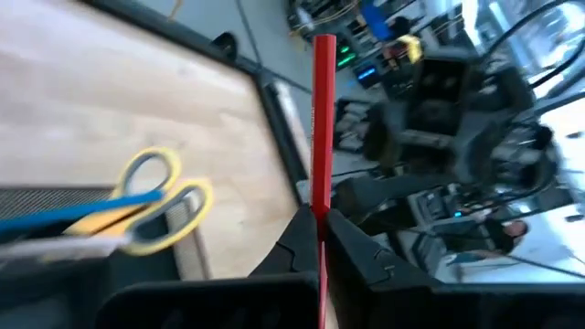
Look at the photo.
[INFO] closer one (the spot at <547, 159>, the spot at <549, 41>): The spot at <547, 159>
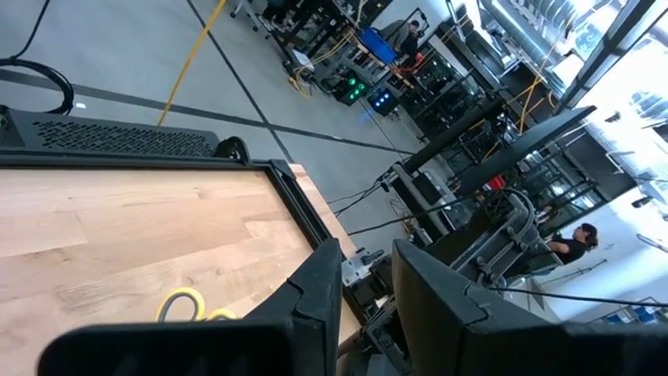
[INFO] closer one (the spot at <49, 191>, the spot at <82, 19>): The spot at <49, 191>
